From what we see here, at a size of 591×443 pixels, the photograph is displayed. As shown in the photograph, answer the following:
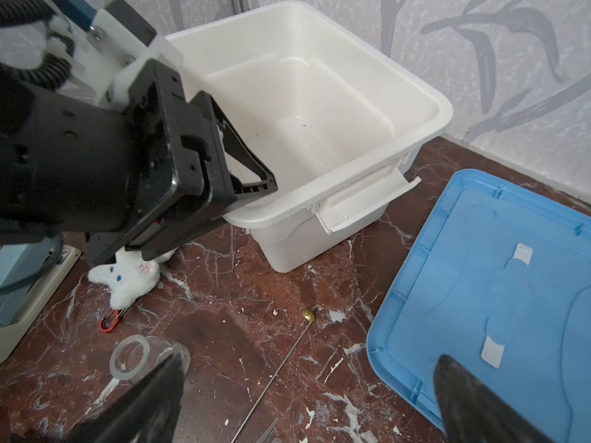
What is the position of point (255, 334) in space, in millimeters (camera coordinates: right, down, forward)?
(-49, 130, 307)

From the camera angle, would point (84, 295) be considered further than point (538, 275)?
Yes

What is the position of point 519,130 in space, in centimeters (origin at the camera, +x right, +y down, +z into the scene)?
(37.5, -14.2, 40.1)

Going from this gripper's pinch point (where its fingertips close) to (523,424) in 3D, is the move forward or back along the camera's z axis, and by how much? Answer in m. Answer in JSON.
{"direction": "back", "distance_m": 0.035}

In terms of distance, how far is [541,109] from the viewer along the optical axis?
36.8 centimetres

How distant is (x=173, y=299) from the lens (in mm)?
339

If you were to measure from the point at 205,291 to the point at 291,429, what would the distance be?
0.599ft

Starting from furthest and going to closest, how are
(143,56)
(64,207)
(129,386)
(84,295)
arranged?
(84,295)
(129,386)
(143,56)
(64,207)

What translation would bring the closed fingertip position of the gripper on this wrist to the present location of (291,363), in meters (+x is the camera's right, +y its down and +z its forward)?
(-0.007, 0.103, 0.194)

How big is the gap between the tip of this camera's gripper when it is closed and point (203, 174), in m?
0.089

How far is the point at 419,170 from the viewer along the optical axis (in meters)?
0.418

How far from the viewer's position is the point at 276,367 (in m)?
0.288

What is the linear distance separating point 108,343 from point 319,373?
0.262m

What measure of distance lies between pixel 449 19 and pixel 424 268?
36.4cm

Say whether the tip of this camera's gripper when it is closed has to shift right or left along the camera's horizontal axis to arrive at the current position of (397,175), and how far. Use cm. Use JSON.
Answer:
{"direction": "right", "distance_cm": 9.9}

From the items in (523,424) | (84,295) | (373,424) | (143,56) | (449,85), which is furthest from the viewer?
(449,85)

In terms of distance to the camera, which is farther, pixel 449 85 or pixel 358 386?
pixel 449 85

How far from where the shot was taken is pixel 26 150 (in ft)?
0.305

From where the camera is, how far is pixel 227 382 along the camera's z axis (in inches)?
11.19

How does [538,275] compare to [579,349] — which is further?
[538,275]

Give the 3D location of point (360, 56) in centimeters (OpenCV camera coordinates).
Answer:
(7.8, -18.5, 29.8)

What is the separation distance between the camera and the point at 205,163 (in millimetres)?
120

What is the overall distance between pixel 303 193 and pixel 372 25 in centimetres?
44.4

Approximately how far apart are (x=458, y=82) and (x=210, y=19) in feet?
1.866

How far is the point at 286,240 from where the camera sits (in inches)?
10.18

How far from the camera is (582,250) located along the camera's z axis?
321 mm

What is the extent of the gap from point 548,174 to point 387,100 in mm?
354
